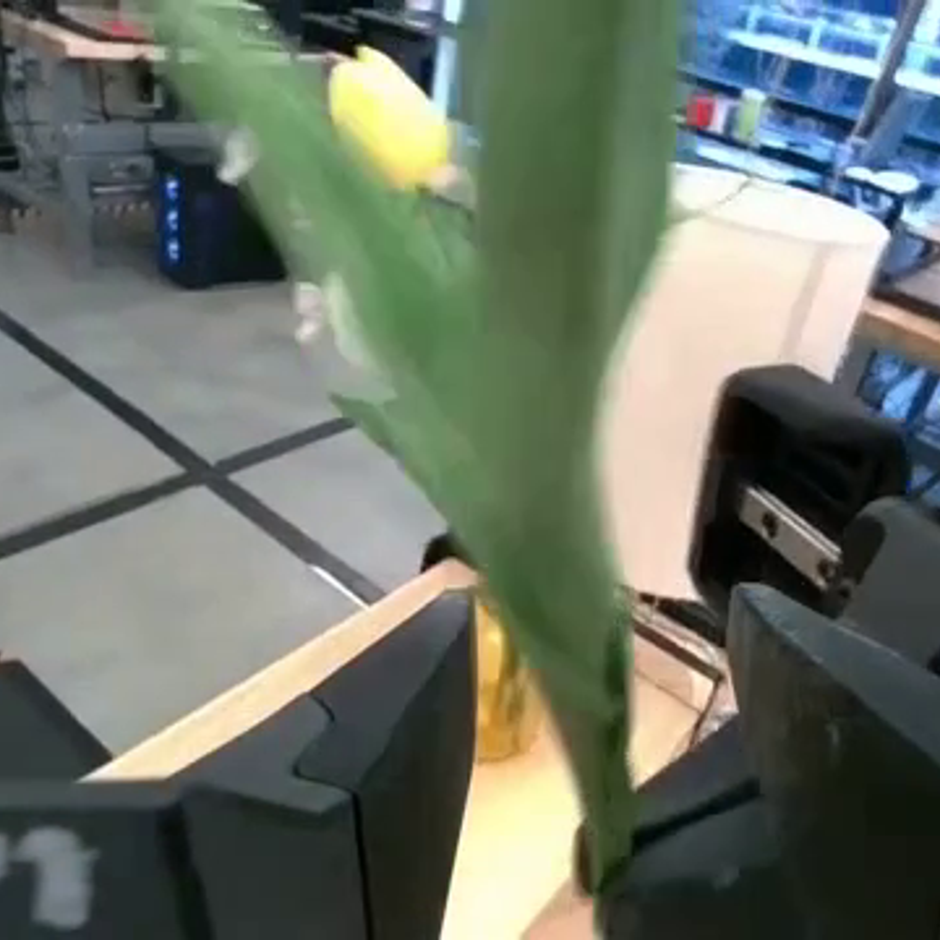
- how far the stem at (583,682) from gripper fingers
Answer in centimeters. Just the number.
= 2.0
